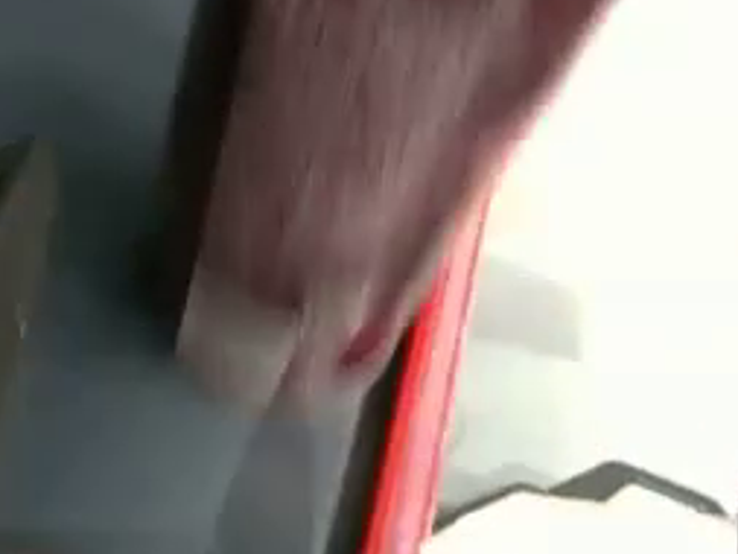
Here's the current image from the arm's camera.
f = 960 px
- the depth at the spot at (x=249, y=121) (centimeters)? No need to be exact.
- I'd estimate 15cm.
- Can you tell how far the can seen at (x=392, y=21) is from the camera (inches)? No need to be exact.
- Looks like 5in.
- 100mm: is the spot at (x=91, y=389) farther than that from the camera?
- yep
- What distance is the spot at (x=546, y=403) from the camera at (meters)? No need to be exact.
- Estimated at 1.31m.
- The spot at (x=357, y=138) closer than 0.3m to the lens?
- yep
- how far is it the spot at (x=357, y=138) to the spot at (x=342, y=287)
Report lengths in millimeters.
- They're about 43mm apart.
